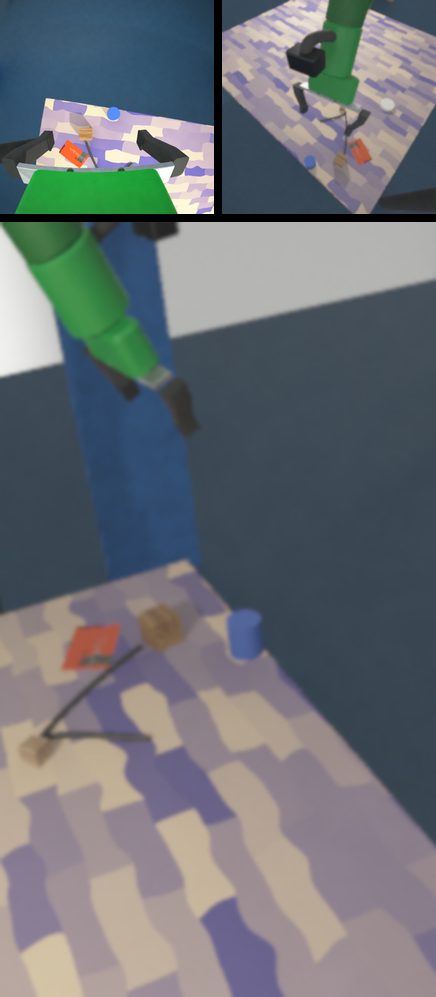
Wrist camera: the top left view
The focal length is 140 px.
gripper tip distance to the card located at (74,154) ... 11.8 inches
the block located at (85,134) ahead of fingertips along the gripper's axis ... 8.4 inches
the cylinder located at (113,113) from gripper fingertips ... 9.4 inches
